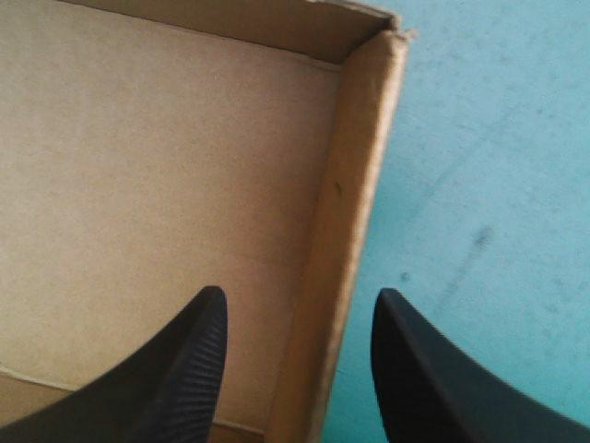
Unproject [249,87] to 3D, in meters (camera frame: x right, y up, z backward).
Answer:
(-0.019, 0.048, -0.193)

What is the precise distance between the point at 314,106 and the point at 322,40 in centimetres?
3.4

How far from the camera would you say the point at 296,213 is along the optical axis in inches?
7.90

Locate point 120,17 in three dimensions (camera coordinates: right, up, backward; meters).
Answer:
(-0.072, 0.076, -0.191)

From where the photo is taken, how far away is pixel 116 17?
0.191 m

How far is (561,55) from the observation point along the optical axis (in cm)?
18.8

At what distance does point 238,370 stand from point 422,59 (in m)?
0.161

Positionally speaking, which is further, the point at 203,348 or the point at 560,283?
the point at 560,283

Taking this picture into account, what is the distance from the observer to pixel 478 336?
207 millimetres

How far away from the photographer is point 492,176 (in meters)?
0.196

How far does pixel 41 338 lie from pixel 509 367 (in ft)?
0.712

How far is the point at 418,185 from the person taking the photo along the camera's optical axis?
19.8cm

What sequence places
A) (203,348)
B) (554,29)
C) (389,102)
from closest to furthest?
(203,348), (389,102), (554,29)

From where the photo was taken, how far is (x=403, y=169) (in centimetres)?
19.8

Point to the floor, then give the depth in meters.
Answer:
[498, 175], 0.196 meters

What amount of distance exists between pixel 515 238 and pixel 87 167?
0.190m

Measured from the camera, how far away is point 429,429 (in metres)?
0.077

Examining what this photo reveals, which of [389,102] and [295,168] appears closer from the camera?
[389,102]
